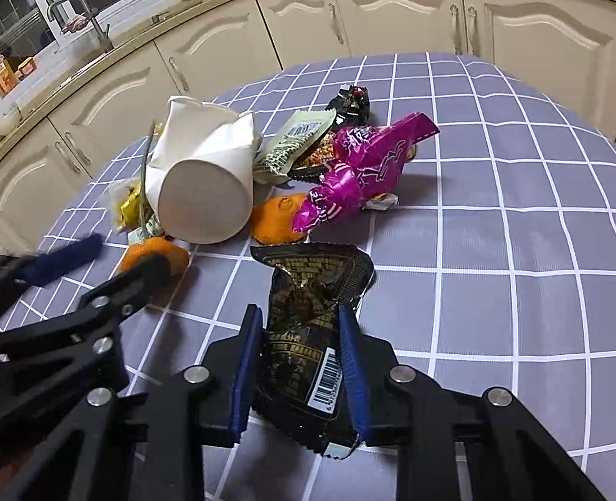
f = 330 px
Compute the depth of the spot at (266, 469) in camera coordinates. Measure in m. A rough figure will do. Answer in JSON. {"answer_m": 0.10}
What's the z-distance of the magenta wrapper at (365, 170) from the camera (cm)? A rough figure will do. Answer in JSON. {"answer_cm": 14}
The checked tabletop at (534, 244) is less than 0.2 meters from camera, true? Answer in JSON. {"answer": true}
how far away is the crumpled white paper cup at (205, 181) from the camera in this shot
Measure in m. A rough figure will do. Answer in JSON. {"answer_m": 0.15}
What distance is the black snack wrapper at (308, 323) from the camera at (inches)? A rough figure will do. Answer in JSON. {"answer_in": 4}
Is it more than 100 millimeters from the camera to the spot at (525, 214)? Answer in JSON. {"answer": true}
